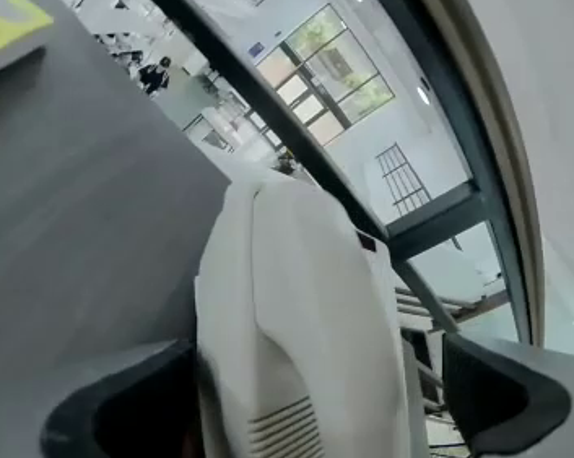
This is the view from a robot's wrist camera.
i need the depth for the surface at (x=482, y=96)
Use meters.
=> approximately 0.197 m
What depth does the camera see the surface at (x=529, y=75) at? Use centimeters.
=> approximately 241.8 cm
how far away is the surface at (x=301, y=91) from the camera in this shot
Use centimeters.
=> approximately 723.6 cm
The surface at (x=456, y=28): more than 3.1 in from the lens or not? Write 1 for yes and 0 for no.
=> 1
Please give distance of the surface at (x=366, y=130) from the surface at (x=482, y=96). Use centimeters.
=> approximately 802.4 cm
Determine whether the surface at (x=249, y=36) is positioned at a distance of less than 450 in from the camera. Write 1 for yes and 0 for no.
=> 1
